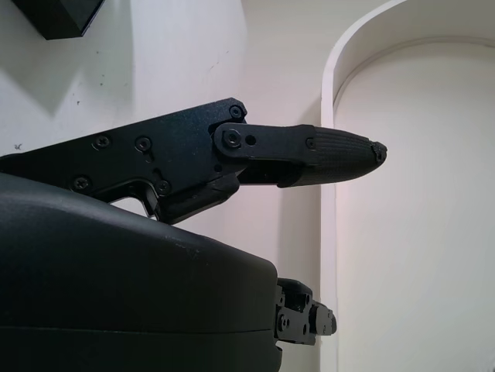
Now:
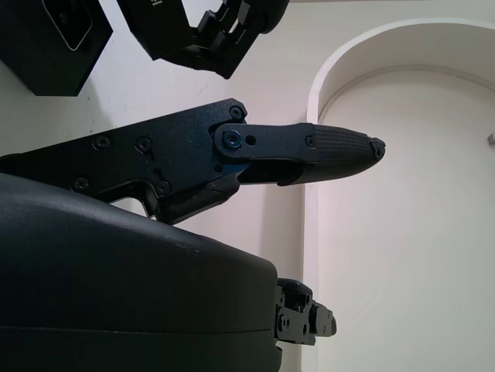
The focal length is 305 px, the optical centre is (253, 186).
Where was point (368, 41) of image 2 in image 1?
[383, 15]
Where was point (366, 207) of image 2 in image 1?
[386, 184]
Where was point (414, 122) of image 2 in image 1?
[435, 97]
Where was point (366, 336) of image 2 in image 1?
[390, 313]
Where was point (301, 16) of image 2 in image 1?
[314, 0]
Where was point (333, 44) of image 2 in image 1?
[348, 25]
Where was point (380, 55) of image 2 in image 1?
[397, 30]
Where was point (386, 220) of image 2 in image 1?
[408, 196]
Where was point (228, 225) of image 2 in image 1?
[247, 207]
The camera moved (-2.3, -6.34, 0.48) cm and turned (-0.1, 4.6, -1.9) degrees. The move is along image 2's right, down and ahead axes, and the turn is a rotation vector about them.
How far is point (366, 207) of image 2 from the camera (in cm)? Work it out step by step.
Same point in image 1: (386, 184)
Lens distortion: small
Corrected for the turn = (386, 184) rotated by (0.1, -4.6, 1.9) degrees = (358, 187)
Parallax in y = 187 − 207 = -20 px
Pixels from centre = 187 − 186 = 1 px
Depth = (focal length × move down − pixels from centre × move ahead) ÷ parallax = (305 × (-6.34) − 1 × 0.48) ÷ (-20) = (-1933.7 − 0.48) ÷ (-20) = -1934.18 ÷ (-20) = 96.7 cm
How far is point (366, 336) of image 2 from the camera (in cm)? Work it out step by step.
Same point in image 1: (390, 313)
Lens distortion: small
Corrected for the turn = (390, 313) rotated by (0.1, -4.6, 1.9) degrees = (357, 312)
Parallax in y = 312 − 336 = -24 px
Pixels from centre = 312 − 186 = 126 px
Depth = (focal length × move down − pixels from centre × move ahead) ÷ parallax = (305 × (-6.34) − 126 × 0.48) ÷ (-24) = (-1933.7 − 60.48) ÷ (-24) = -1994.18 ÷ (-24) = 83.1 cm
